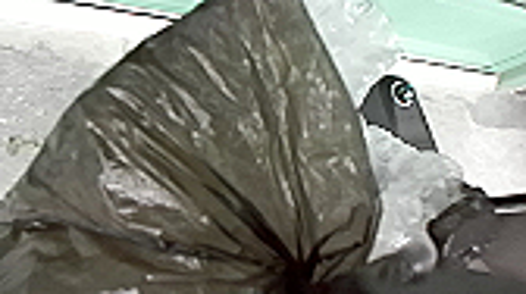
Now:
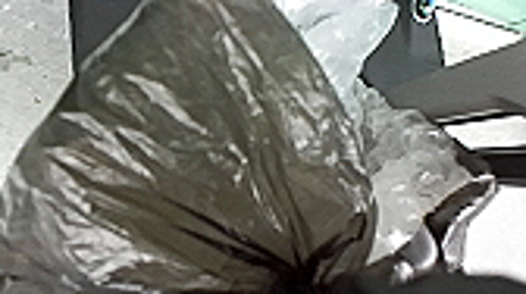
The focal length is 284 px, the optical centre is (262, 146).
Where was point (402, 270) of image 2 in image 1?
out of view
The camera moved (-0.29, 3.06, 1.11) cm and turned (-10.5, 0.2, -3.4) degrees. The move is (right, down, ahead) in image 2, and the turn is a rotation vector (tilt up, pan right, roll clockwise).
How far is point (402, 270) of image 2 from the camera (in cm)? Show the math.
Same point in image 1: out of view, so can't triangulate
Depth by eye ≈ 12.3 cm
